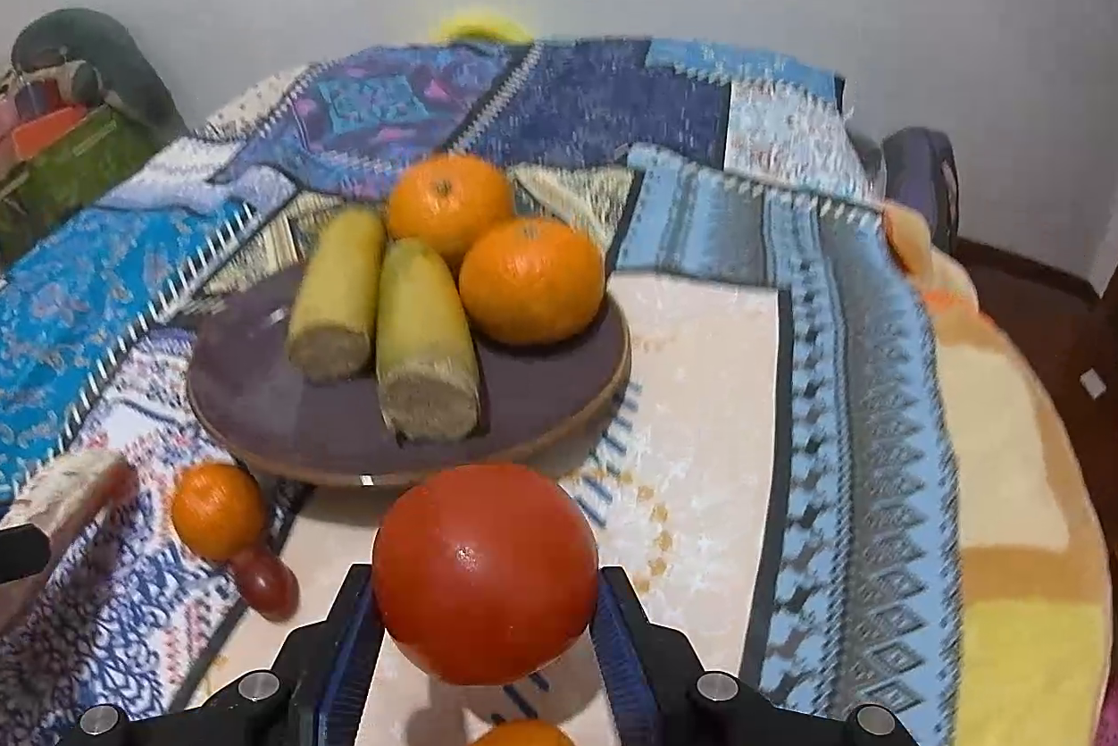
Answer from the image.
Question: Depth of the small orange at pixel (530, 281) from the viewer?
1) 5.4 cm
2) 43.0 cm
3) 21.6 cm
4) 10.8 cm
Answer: 3

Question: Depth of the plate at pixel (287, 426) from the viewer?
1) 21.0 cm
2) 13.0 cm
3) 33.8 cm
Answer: 1

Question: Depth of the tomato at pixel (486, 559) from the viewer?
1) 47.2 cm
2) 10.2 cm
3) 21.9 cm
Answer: 2

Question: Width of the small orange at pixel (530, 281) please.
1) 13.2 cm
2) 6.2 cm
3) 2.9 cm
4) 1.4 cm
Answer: 2

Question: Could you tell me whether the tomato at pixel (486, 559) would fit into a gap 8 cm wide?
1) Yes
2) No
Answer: 1

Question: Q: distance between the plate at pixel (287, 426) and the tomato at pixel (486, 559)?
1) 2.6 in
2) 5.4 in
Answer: 2

